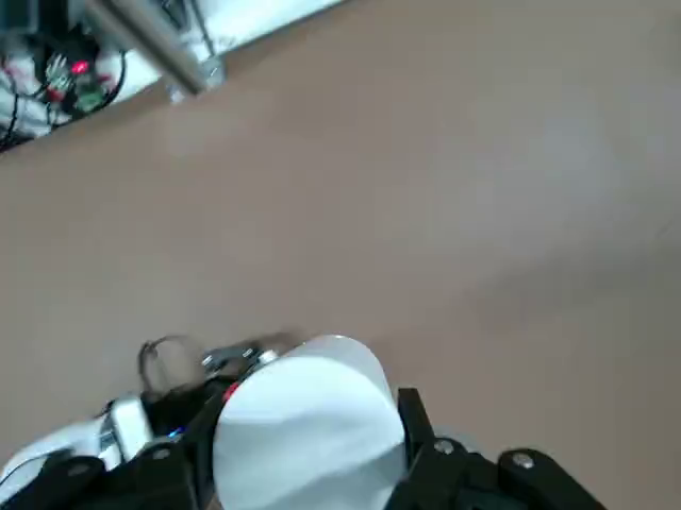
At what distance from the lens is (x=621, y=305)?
479mm

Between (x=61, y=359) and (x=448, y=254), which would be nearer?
(x=448, y=254)

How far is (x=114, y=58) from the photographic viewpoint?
0.556 metres

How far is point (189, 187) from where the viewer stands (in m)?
0.541

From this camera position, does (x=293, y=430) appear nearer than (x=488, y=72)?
Yes

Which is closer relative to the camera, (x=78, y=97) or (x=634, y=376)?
(x=634, y=376)

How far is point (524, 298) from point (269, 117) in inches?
15.39

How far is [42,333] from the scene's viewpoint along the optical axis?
21.67 inches

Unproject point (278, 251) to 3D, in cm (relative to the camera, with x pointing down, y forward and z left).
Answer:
(-0.7, 52.5, 8.1)

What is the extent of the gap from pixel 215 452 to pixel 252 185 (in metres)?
0.449

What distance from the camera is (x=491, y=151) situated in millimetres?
505

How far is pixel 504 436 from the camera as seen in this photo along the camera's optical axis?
19.07 inches

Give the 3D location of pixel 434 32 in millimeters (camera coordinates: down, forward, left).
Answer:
(-286, 520, -118)

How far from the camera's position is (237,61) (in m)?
0.545

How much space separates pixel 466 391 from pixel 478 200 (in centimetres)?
23.2

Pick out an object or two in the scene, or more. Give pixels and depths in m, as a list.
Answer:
- white lid (310, 426): 0.117 m

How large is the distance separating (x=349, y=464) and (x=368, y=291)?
1.300ft

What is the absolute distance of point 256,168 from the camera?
534 mm
